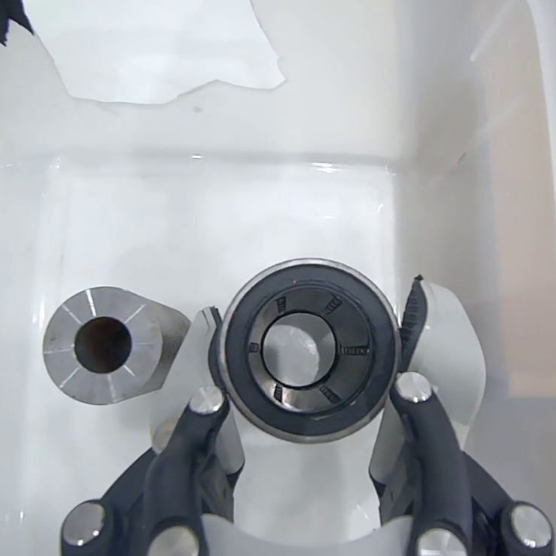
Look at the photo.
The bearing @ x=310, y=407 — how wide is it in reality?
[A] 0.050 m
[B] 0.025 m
[A]
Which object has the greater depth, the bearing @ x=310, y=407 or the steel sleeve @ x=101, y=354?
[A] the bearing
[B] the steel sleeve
[B]
